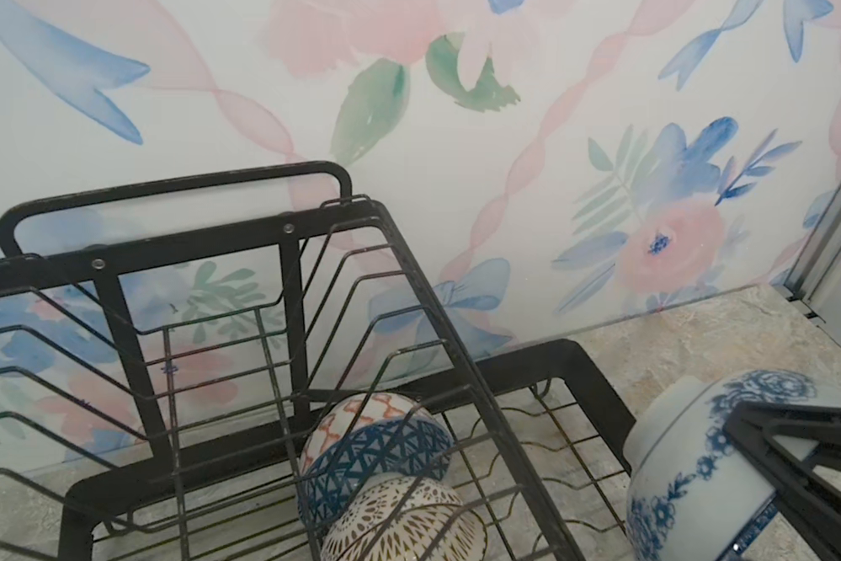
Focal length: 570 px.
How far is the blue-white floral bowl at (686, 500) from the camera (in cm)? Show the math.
Real span ≈ 6.1 cm
Edges: (638, 417), (772, 518)
Span in the image = √((772 − 638)² + (518 − 417)²) = 168 px
Distance = focal length × real span / span in the image = 570 × 6.1 / 168 = 20.7 cm
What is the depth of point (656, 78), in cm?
48.1
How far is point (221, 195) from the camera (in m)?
0.399
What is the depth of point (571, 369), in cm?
52.3
